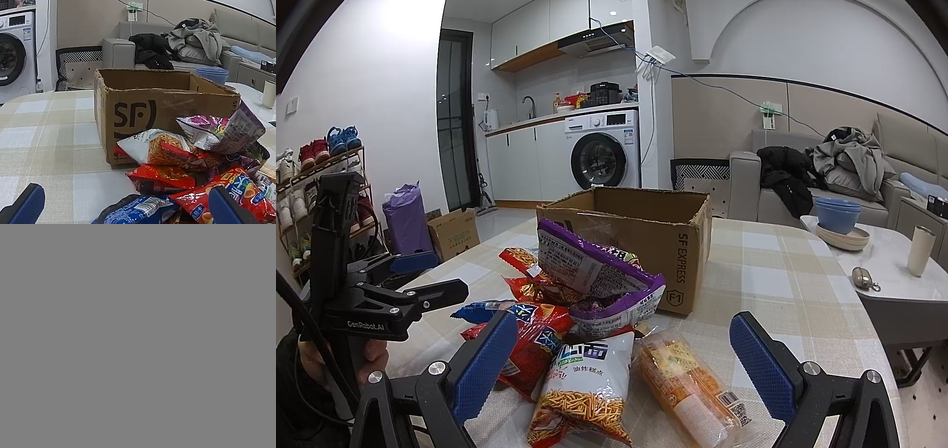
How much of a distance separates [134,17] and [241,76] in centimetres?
137.7

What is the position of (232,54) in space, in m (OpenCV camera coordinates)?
(1.084, -0.680, 2.026)

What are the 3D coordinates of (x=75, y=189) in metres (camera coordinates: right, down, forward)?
(-0.076, 0.093, 0.217)

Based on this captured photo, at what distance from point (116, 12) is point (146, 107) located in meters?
2.234

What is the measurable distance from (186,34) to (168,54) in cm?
34.5

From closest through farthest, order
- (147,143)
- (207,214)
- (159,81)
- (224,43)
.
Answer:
(207,214), (147,143), (159,81), (224,43)

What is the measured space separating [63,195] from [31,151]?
113mm

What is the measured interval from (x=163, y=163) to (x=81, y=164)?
122mm

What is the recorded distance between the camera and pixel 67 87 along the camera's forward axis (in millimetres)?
1981

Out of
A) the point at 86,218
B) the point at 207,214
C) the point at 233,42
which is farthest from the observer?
the point at 233,42

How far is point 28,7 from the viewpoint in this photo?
134.3 centimetres

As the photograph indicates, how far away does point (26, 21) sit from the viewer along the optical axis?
4.431 ft

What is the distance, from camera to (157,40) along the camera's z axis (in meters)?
1.706

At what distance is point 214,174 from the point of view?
19.7 centimetres

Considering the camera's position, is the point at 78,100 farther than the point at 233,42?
No

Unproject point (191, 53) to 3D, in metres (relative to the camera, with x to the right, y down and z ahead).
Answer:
(0.565, -0.621, 1.978)

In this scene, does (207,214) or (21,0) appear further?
(21,0)

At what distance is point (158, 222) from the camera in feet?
0.546

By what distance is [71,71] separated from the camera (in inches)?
85.24

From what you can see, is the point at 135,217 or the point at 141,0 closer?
the point at 135,217

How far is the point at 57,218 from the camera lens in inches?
6.83

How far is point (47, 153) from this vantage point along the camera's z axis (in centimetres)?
27.6

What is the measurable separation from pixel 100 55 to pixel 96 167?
2104mm
